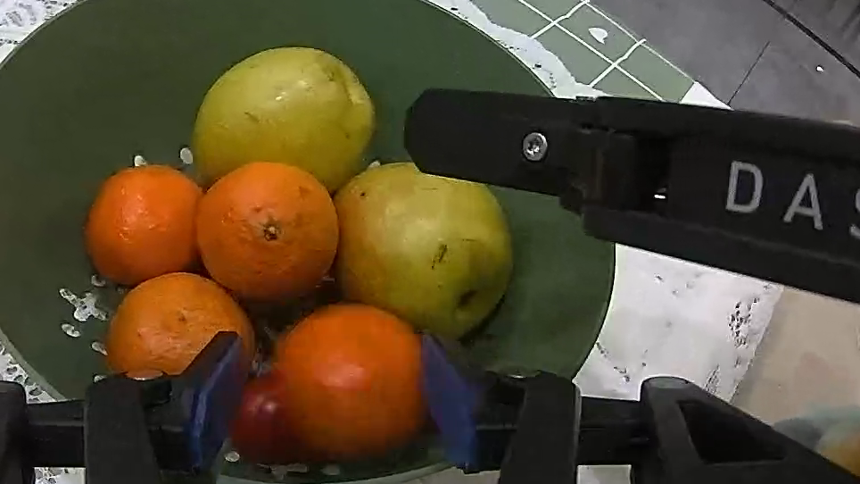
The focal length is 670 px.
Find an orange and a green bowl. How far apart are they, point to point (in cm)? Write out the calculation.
Orange: pixel (347, 382), depth ≈ 14.9 cm
Green bowl: pixel (44, 146), depth ≈ 20.6 cm
Difference across the image ≈ 11.5 cm
Depth difference = 20.6 − 14.9 = 5.7 cm
Straight-line distance = √(difference across the image² + depth difference²) = √(11.5² + 5.7²) = 12.8 cm
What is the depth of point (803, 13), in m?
1.68
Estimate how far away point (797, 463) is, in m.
0.06
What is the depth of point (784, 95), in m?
1.30
